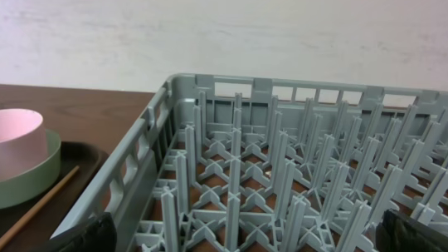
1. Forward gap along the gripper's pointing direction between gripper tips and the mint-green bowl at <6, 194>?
About 0.155 metres.
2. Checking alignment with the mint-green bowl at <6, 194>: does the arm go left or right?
Left.
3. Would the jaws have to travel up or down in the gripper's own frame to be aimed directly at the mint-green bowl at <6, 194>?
Down.
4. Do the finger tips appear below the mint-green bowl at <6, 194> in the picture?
Yes.
